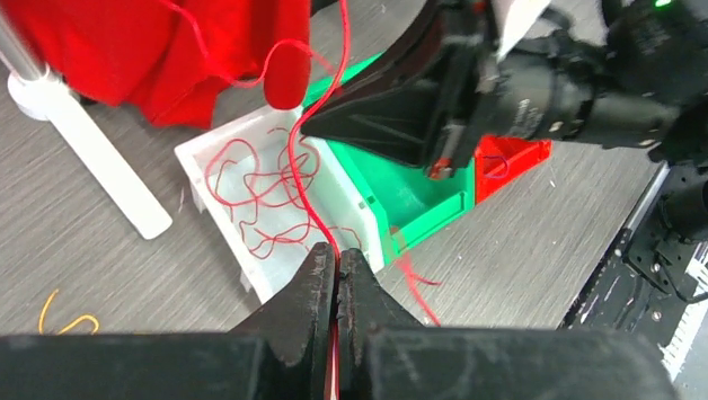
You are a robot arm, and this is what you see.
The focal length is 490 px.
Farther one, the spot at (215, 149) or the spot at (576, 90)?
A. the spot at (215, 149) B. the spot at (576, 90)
A
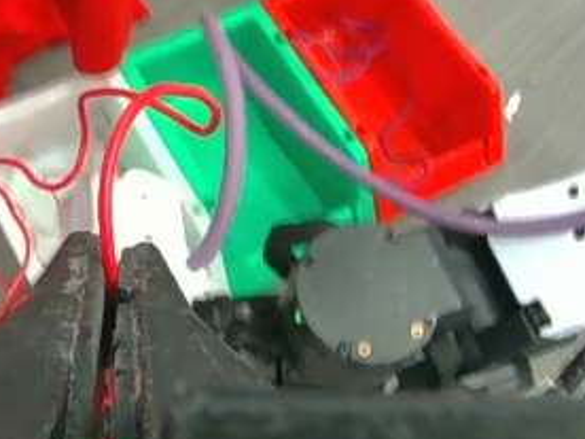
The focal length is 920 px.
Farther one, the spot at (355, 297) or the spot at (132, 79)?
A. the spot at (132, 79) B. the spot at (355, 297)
A
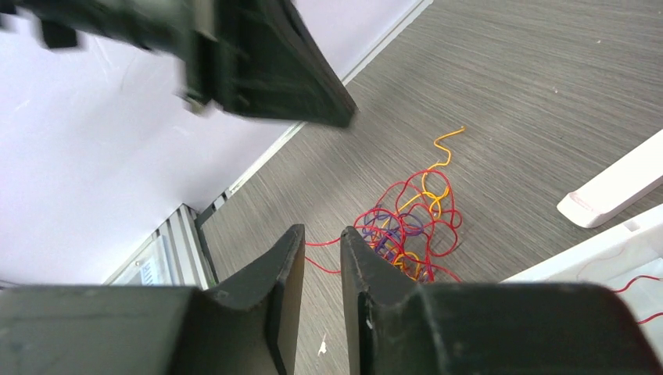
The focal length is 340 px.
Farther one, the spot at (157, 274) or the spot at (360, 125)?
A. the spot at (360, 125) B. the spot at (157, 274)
B
